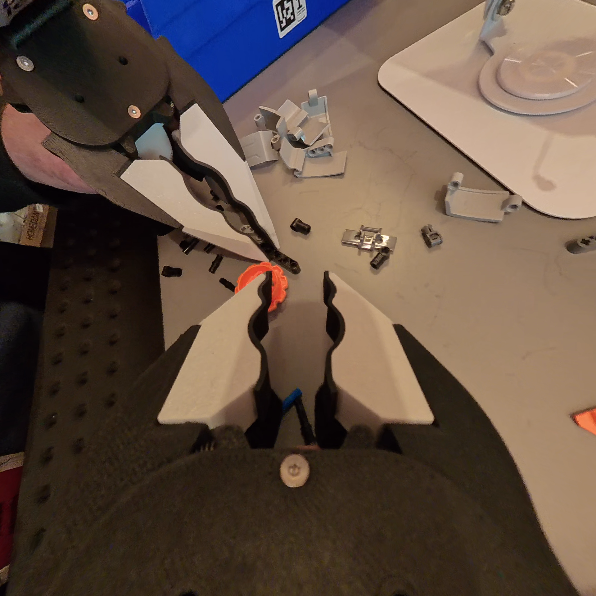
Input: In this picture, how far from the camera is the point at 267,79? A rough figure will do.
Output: Around 28 centimeters.
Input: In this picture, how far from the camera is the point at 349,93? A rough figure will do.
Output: Around 25 centimeters.
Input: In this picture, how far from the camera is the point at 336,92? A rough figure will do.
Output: Around 25 centimeters.
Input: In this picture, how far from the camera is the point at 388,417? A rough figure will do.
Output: Around 6 centimeters.
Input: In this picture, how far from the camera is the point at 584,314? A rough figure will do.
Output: Around 14 centimeters.
